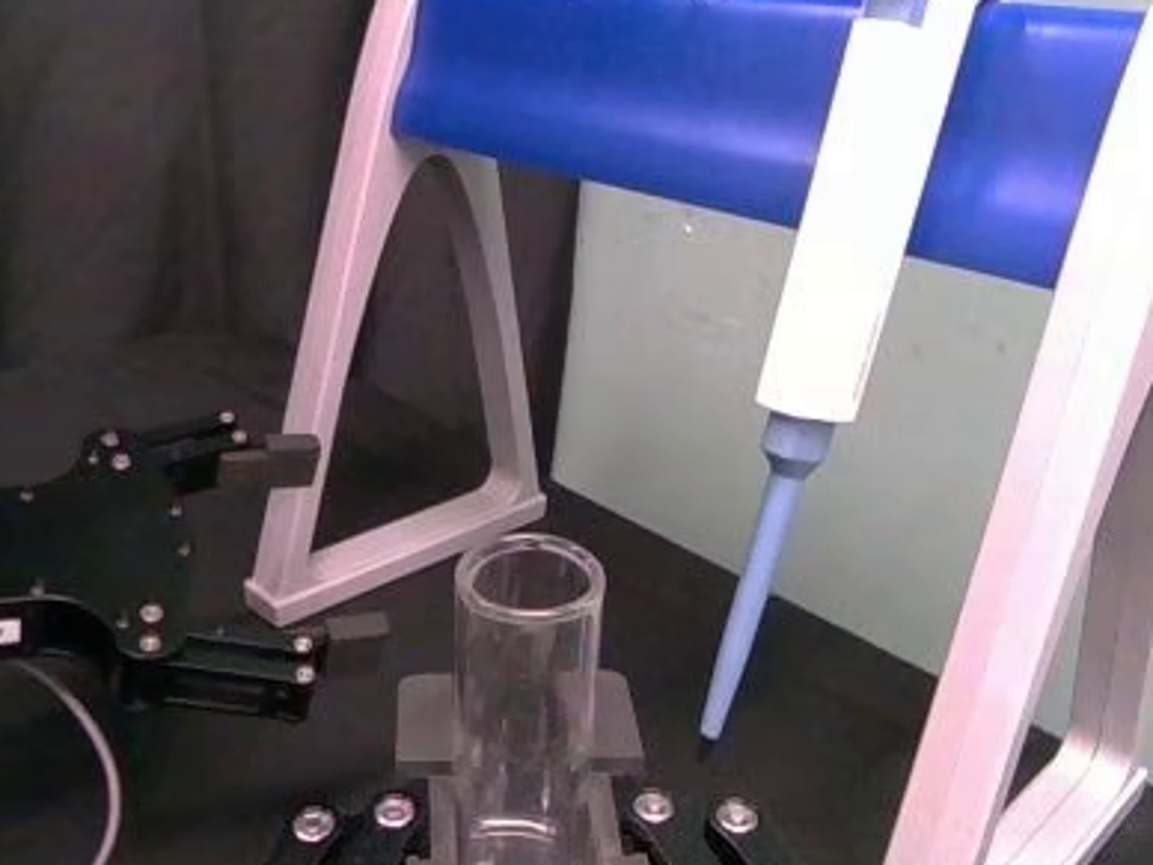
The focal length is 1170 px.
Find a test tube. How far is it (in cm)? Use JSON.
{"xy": [527, 590], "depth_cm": 14.3}
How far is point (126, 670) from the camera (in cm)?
32.3
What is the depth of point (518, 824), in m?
0.14
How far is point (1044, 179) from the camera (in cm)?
29.5
